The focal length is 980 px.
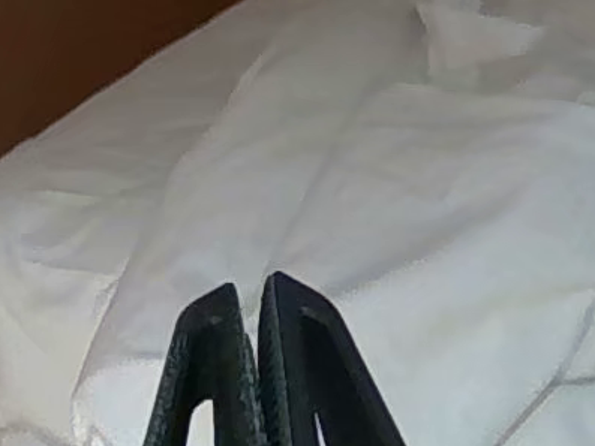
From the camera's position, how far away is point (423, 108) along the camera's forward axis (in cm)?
69.1

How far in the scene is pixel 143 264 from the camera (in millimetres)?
695

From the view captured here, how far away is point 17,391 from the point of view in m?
0.896

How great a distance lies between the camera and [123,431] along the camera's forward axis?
0.637 m

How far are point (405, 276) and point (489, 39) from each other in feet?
0.885

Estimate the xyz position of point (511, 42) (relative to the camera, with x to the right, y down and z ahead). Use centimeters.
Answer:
(15.6, -13.2, 78.0)

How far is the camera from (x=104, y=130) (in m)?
0.982

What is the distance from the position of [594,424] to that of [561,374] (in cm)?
4.3

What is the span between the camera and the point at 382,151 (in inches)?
26.53

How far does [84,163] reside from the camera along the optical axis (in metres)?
0.926

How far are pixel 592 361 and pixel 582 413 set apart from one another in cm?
3.7

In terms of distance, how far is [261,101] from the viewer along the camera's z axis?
79.1cm

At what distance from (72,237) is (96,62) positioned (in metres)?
1.555

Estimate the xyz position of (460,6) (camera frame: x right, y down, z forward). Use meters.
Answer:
(0.129, -0.174, 0.853)

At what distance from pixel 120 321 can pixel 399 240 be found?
0.653ft

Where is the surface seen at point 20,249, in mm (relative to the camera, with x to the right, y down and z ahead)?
(-250, 23, 859)

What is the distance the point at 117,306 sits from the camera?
682mm

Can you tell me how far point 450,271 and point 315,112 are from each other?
0.233 metres
